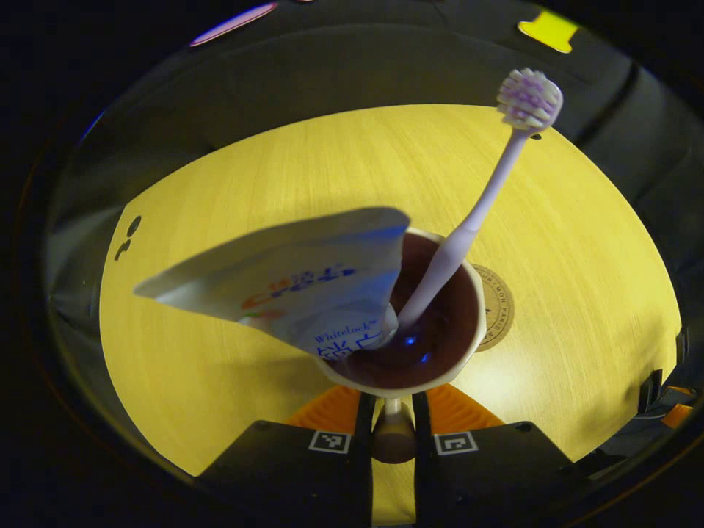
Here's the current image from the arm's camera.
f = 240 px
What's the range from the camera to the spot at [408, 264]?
114 millimeters

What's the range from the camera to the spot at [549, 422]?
121 millimeters

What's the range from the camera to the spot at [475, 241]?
222 millimeters

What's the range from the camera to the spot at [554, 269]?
193 millimeters

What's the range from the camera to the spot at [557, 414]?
122 millimeters

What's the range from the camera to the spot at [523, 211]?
230 millimeters

